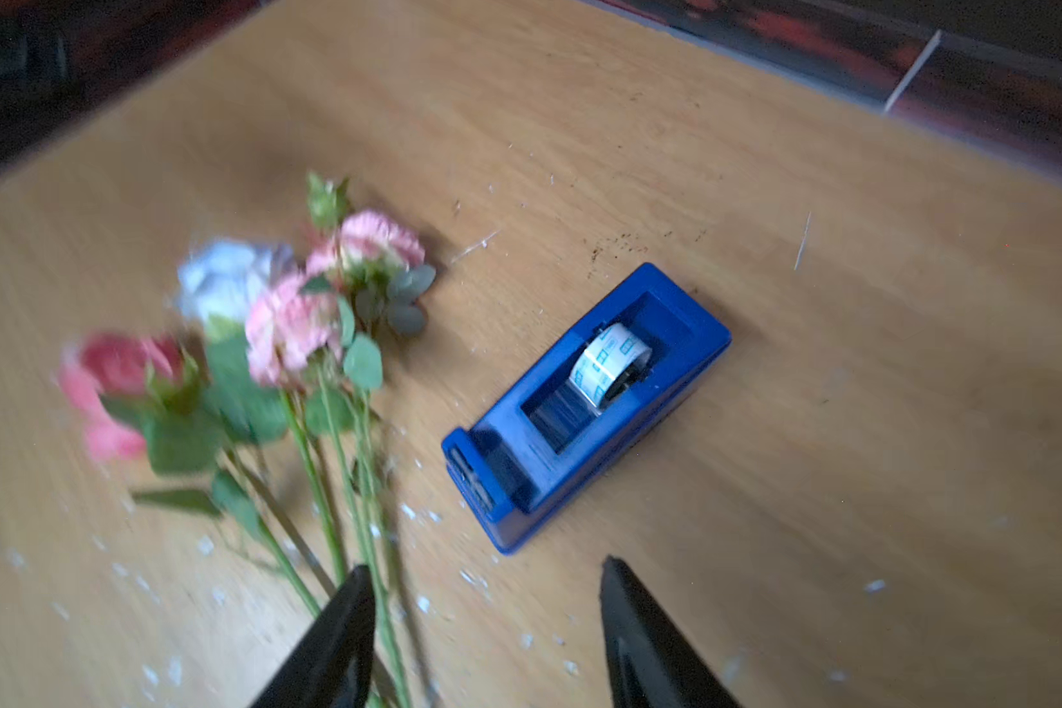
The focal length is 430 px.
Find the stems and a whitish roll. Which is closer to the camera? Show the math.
Stems: pixel (321, 491), depth ≈ 26.8 cm
Whitish roll: pixel (607, 356), depth ≈ 20.2 cm
Depths: 20.2 < 26.8
Answer: whitish roll
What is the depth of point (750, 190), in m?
0.33
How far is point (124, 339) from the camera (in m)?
0.29
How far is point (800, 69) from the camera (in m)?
0.38
